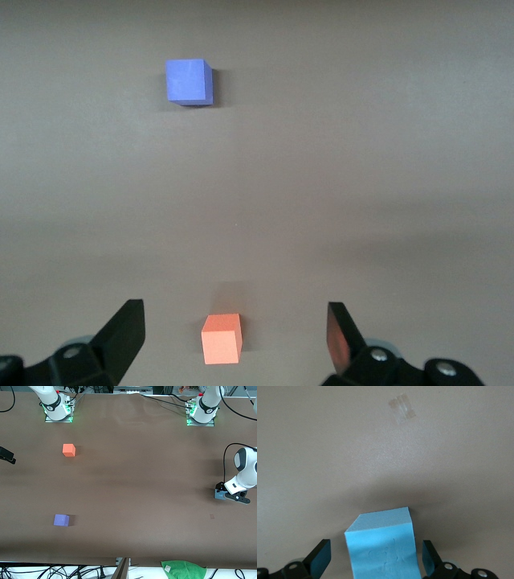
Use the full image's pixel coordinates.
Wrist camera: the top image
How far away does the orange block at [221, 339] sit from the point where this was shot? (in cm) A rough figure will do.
54 centimetres
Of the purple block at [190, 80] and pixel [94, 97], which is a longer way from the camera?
Pixel [94, 97]
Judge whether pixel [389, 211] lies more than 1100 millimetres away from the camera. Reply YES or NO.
NO
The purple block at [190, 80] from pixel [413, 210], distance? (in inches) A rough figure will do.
17 inches
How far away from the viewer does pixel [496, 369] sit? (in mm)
586 millimetres
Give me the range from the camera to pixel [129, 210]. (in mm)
576 millimetres
